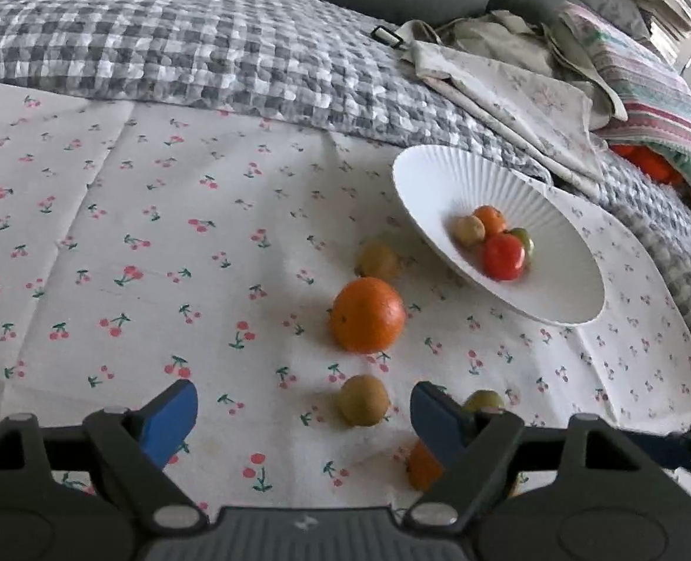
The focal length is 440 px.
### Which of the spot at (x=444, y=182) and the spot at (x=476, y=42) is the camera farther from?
spot at (x=476, y=42)

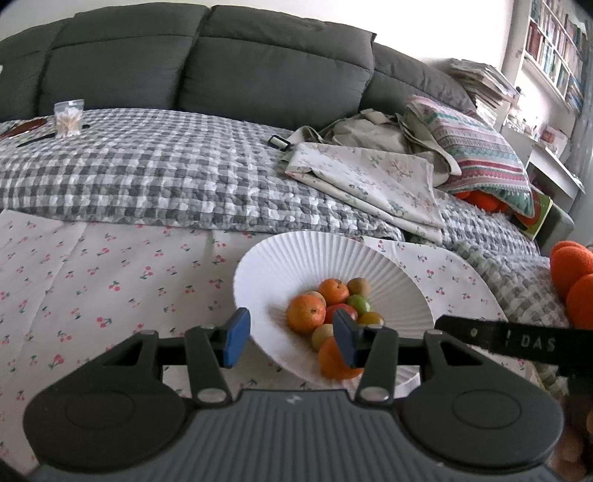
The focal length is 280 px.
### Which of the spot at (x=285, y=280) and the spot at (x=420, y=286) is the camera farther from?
spot at (x=420, y=286)

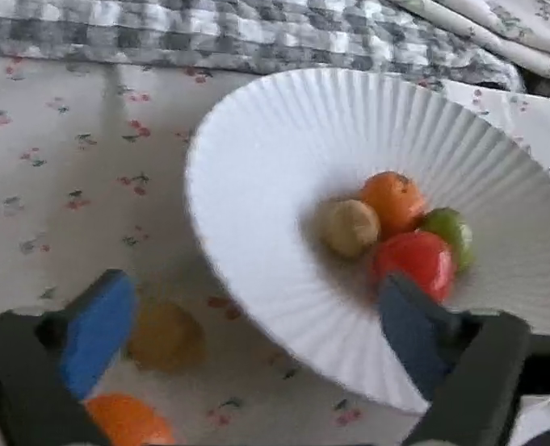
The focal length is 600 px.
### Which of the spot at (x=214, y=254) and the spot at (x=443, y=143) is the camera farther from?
spot at (x=443, y=143)

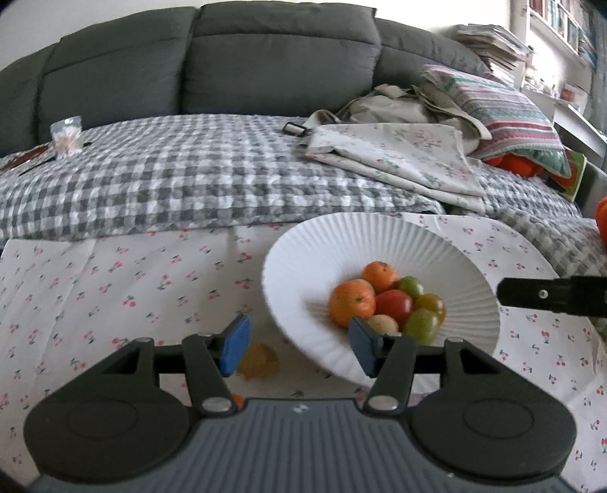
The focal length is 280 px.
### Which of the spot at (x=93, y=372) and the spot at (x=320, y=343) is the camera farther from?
spot at (x=320, y=343)

